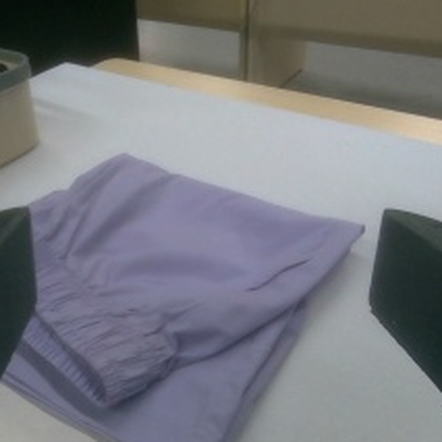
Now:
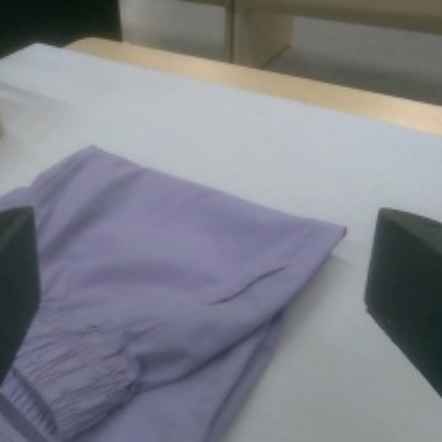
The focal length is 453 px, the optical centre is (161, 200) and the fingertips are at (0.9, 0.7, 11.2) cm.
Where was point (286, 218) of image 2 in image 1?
[307, 217]
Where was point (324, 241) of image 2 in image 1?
[344, 238]
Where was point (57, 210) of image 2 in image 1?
[94, 210]
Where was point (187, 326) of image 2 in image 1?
[220, 308]
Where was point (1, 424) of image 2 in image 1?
[51, 394]
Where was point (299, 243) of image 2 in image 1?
[320, 240]
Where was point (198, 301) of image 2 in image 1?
[227, 290]
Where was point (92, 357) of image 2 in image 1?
[133, 335]
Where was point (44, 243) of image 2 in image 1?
[83, 239]
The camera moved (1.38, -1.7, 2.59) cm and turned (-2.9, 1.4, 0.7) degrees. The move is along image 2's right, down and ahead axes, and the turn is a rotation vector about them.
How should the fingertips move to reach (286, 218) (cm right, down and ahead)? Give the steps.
Match in image 1: (307, 217)
Lens distortion: small
With the camera's turn undone = (307, 217) rotated by (2.9, -1.4, -0.7) degrees = (295, 192)
Disparity in y = 192 - 218 = -26 px
Pixels from centre = 192 - 200 = -8 px
Depth = (focal length · move down - pixels from centre · move ahead) / disparity = (453 · (-1.7) - (-8) · 2.59) / (-26) = (-770.1 - (-20.72)) / (-26) = -749.38 / (-26) = 28.8 cm
Right of the camera = (x - centre x) · depth / focal length = (286 - 161) · 28.8 / 453 = 7.9 cm
Down from the camera = (y - centre y) · depth / focal length = (218 - 200) · 28.8 / 453 = 1.1 cm
From the fingertips = (right, down, depth) - fingertips = (7.9, 1.1, 28.8) - (0.9, 0.7, 11.2) = (7.0, 0.4, 17.6) cm
Between the fingers? no
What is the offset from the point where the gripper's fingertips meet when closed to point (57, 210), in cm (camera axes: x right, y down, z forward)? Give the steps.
Match in image 1: (94, 210)
Lens distortion: small
With the camera's turn undone = (94, 210) rotated by (2.9, -1.4, -0.7) degrees = (83, 188)
Disparity in x = 83 - 57 = 26 px
Pixels from centre = 83 - 161 = -78 px
Depth = (focal length · move right - pixels from centre · move ahead) / disparity = (453 · 1.38 - (-78) · 2.59) / 26 = (625.14 - (-202.02)) / 26 = 827.16 / 26 = 31.8 cm
Right of the camera = (x - centre x) · depth / focal length = (57 - 161) · 31.8 / 453 = -7.3 cm
Down from the camera = (y - centre y) · depth / focal length = (210 - 200) · 31.8 / 453 = 0.7 cm
From the fingertips = (right, down, depth) - fingertips = (-7.3, 0.7, 31.8) - (0.9, 0.7, 11.2) = (-8.2, 0.0, 20.6) cm
Between the fingers? no
